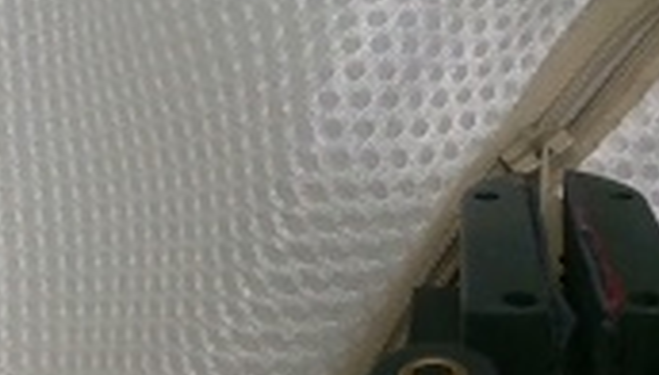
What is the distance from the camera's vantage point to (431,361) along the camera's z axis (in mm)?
72

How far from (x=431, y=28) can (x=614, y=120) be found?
39 millimetres

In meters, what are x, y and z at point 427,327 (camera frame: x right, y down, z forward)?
(0.010, 0.015, 0.086)

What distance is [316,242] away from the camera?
0.435 feet

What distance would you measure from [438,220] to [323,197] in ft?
0.063

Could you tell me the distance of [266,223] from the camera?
0.454 ft

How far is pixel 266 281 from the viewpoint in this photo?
13.3 centimetres

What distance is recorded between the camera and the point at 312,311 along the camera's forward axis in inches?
5.03

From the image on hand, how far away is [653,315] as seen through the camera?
7.2 cm

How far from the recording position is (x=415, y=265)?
12.5cm

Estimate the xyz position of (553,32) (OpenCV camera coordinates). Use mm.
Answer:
(40, -28, 144)

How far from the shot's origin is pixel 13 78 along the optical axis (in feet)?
0.626

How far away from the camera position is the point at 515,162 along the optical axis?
0.434 ft

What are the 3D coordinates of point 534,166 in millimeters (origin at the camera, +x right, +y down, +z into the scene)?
(33, -3, 131)
